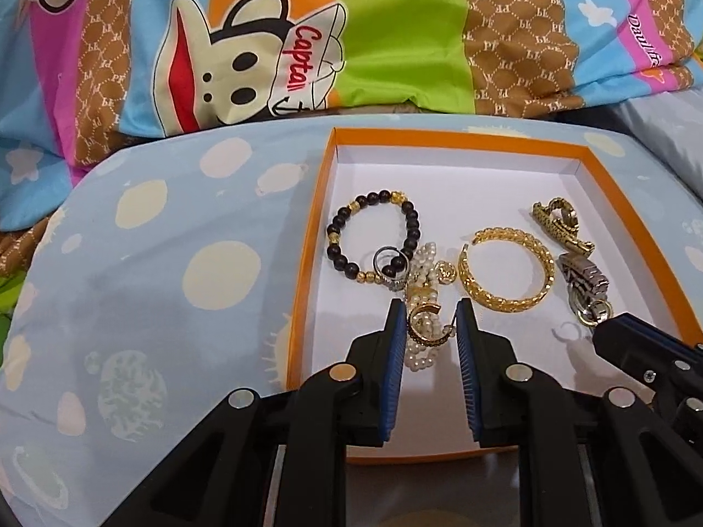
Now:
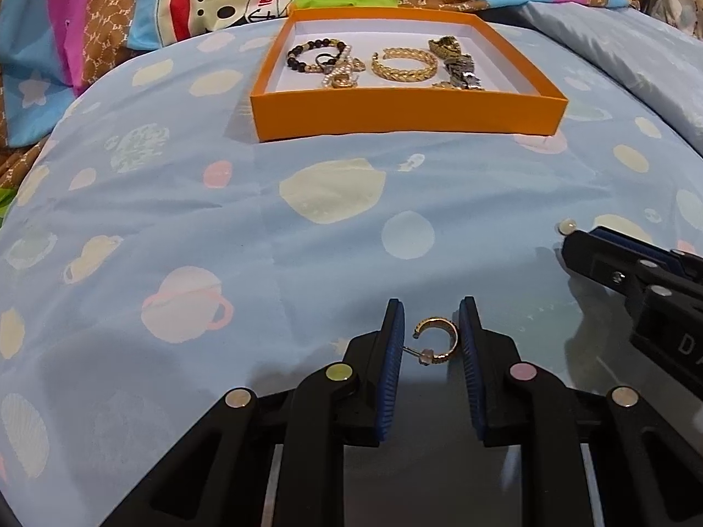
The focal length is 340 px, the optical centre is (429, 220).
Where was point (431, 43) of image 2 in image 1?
[538, 210]
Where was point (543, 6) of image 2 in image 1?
[644, 105]
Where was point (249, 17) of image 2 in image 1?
[274, 109]
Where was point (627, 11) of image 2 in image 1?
out of view
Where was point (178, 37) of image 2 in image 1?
[183, 126]
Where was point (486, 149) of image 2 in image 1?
hidden
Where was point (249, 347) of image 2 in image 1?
out of view
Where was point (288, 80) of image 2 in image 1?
[332, 301]
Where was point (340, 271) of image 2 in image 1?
out of view
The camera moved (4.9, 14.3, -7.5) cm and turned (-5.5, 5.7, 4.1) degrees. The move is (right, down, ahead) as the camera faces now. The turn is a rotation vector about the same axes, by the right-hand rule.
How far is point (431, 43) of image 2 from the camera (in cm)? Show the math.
Same point in image 1: (538, 210)
Lens distortion: too large to triangulate
Estimated depth ≈ 30.6 cm
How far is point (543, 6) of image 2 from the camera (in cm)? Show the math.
Same point in image 1: (644, 105)
Lens distortion: too large to triangulate
Estimated depth ≈ 44.7 cm
